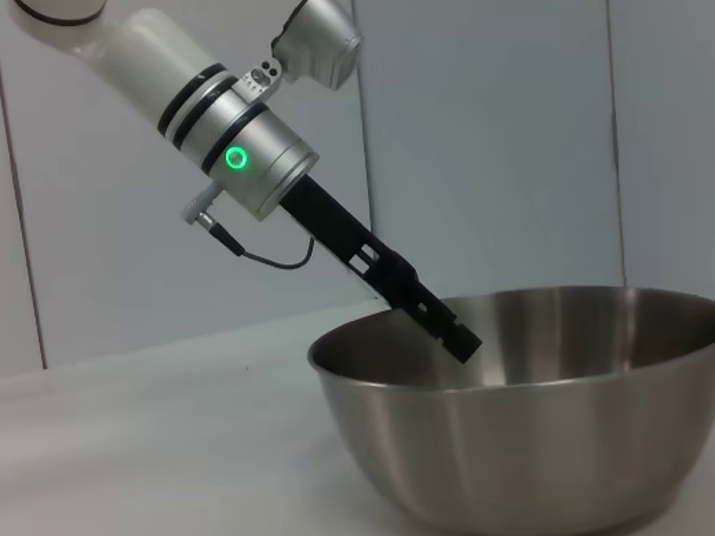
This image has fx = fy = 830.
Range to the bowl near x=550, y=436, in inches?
That's 13.8 inches.

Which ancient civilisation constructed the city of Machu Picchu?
The Inca civilisation constructed Machu Picchu.

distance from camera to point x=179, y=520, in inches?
The depth is 18.5 inches.

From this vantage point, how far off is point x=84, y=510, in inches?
Approximately 19.6 inches.

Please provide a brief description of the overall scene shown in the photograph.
A silver and white robotic arm with a black attachment extends diagonally from the upper left towards a large metal bowl. The bowl rests on a white surface, and pale panels with visible vertical seams form the background. A small green light glows on the arm.

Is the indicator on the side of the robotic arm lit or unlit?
The indicator on the robotic arm is lit.

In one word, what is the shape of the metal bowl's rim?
Round

